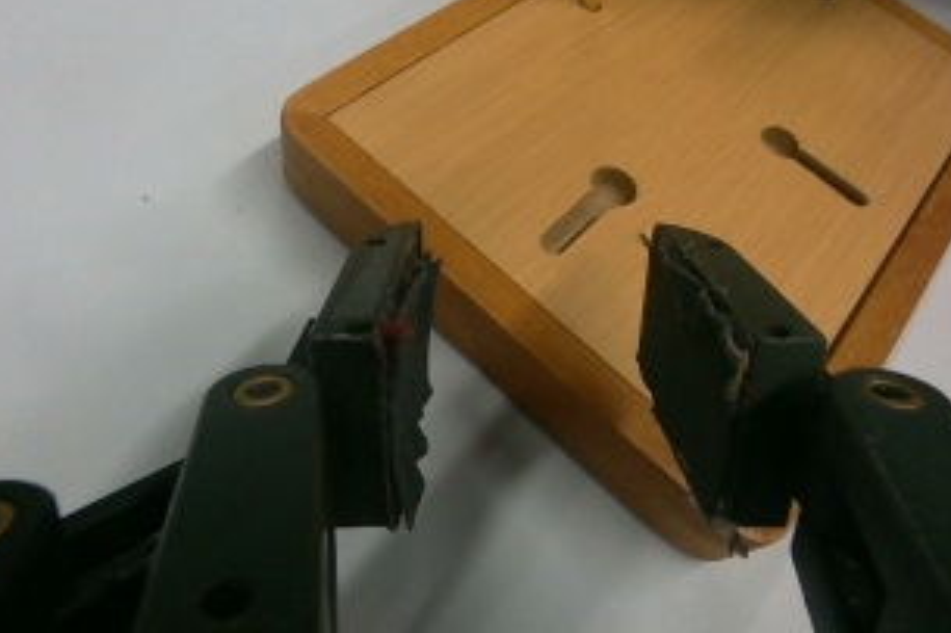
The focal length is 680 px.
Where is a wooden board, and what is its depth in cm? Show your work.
Position in the image: (531, 91)
Opposite edges: (462, 1), (886, 344)
Span in the image = √((886 − 462)² + (344 − 1)²) = 545 px
Physical span ≈ 11.8 cm
Distance from the camera = focal length × physical span / span in the image = 680 × 11.8 / 545 = 14.7 cm
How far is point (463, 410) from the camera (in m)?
0.131
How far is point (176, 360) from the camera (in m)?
0.126
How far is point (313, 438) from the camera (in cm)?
6.1
